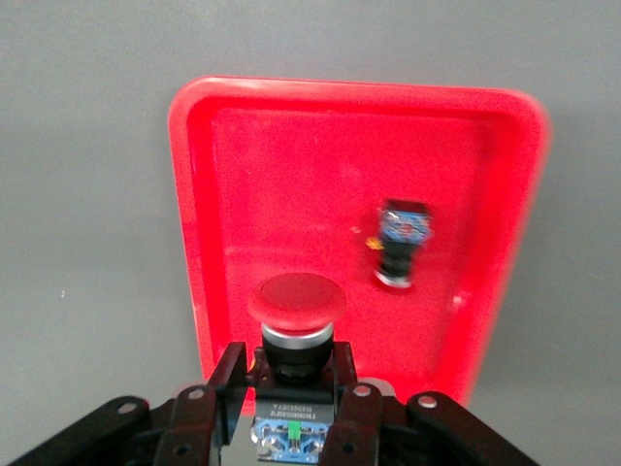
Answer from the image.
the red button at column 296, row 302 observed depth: 147 mm.
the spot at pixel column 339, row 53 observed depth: 258 mm.
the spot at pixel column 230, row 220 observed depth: 322 mm.
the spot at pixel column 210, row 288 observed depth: 339 mm.
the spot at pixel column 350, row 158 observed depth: 291 mm.
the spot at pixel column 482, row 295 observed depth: 316 mm.
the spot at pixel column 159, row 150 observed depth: 299 mm.
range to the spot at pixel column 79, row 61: 272 mm.
